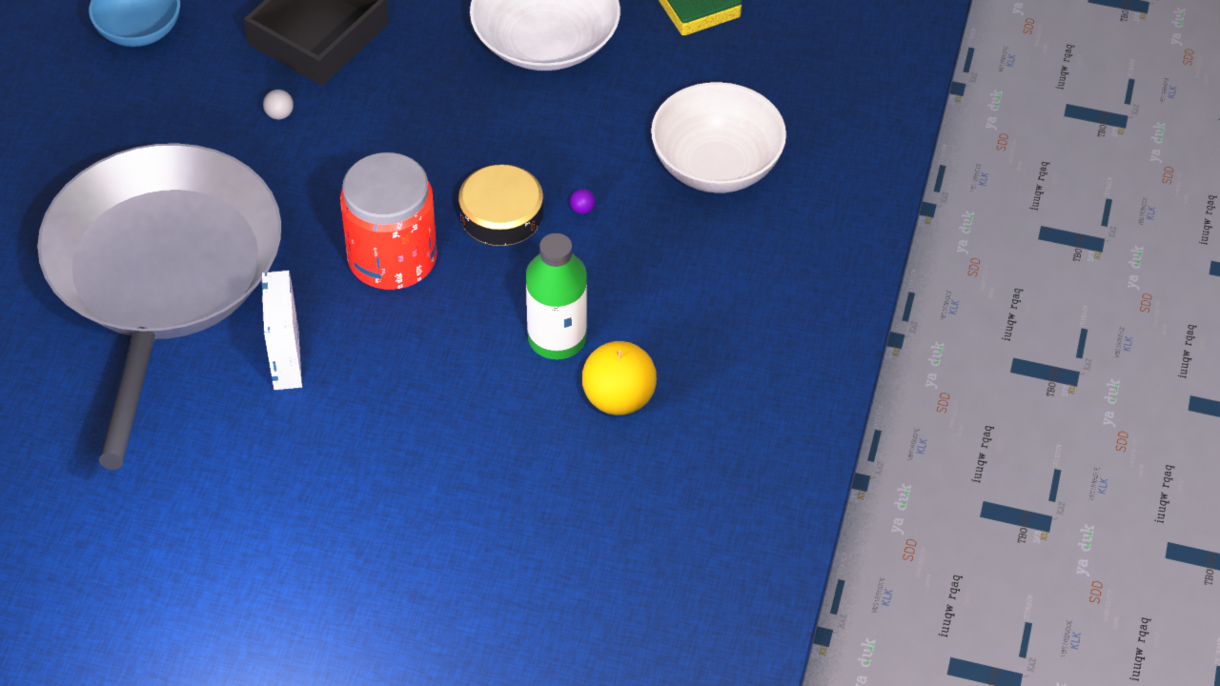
How far from the camera would you say the bottle @ (x=556, y=299) is? I need it in feet. Roughly is fine. Answer in a sentence.
Answer: That's 8 feet.
Out of the can @ (x=500, y=205) and the surface at (x=1079, y=494), which one is the farther away? Tell me briefly.
Answer: The surface at (x=1079, y=494), by depth.
Find which of the surface at (x=945, y=389) and the bowl @ (x=544, y=30) lies farther from the camera. Answer in a sentence.
Answer: The surface at (x=945, y=389) is farther.
Compute the depth of the surface at (x=736, y=78) in camera coordinates. I need it in feet. Roughly is fine. Tell me briefly.
Answer: Estimated at 9 feet.
What's the range from the camera to the surface at (x=664, y=391)? I need it in feet. Roughly is fine. Tell me briefly.
Answer: 8 feet, roughly.
For this image, is the surface at (x=980, y=19) less than 17 feet away from the camera? True or false?
Answer: True.
At what distance from the camera does the surface at (x=219, y=186) appear? I need it in feet. Roughly is fine. Tell me briefly.
Answer: Approximately 8 feet.
